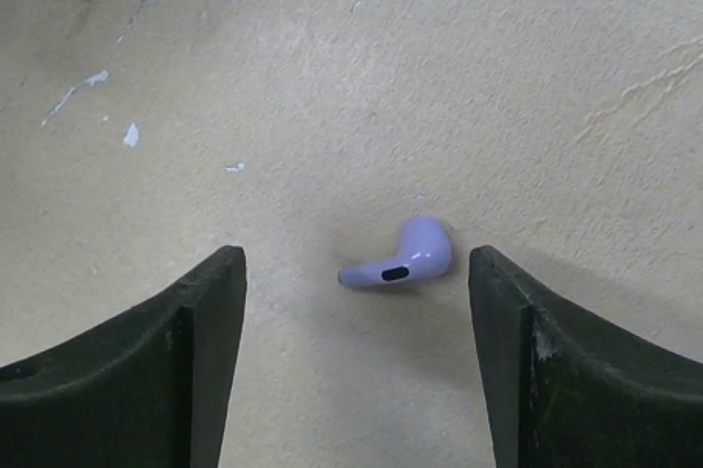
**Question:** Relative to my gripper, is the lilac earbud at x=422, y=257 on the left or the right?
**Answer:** right

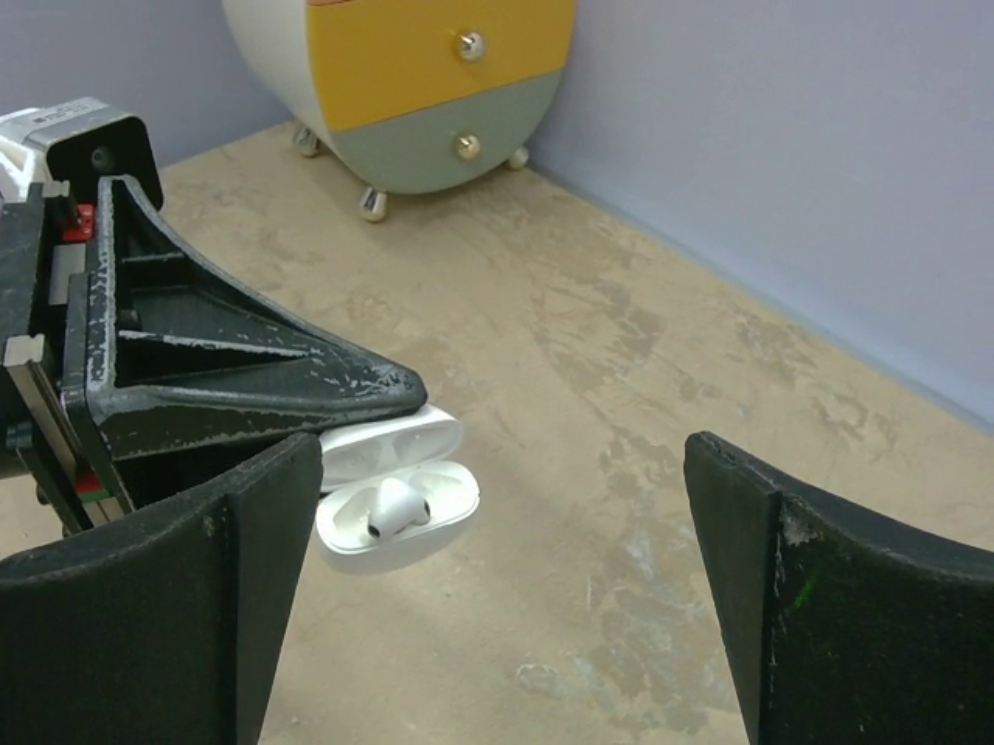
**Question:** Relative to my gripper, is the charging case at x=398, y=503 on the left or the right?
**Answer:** left

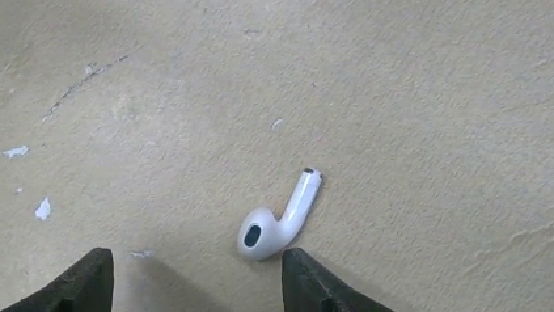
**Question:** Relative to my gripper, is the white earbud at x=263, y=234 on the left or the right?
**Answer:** right

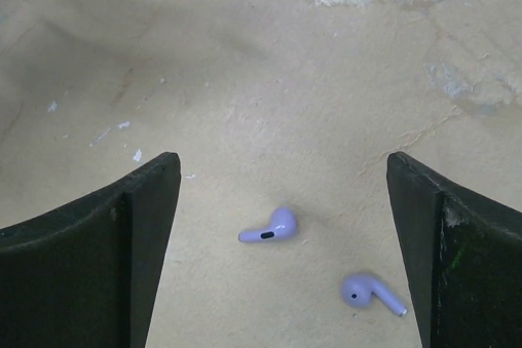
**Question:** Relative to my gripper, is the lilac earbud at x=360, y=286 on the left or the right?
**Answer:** right

